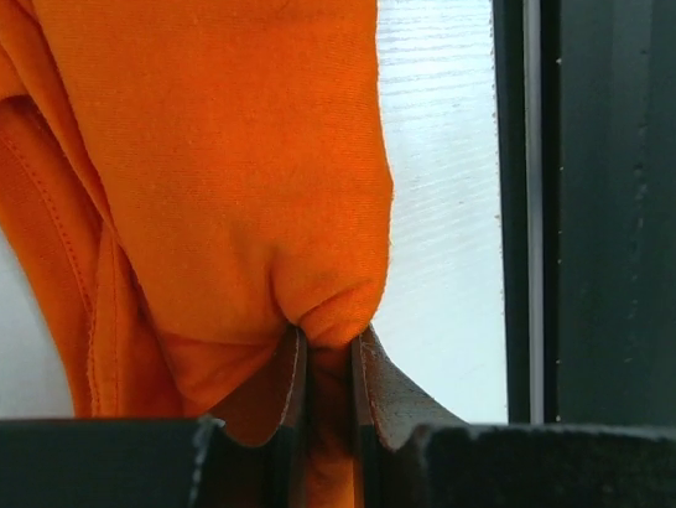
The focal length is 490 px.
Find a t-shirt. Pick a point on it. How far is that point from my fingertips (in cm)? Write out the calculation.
Where the fingertips would meet: pixel (332, 332), depth: about 14.9 cm
T-shirt: pixel (199, 157), depth: about 11.5 cm
Ahead = object depth - fingertip depth = 11.5 - 14.9 = -3.4 cm
Right of the fingertips: about -3.1 cm
Down from the fingertips: about -4.5 cm
Total distance = sqrt(ahead^2 + right^2 + down^2) = sqrt((-3.4)^2 + (-3.1)^2 + (-4.5)^2) = 6.4 cm
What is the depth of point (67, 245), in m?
0.130
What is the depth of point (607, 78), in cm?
23.4
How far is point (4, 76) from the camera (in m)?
0.115
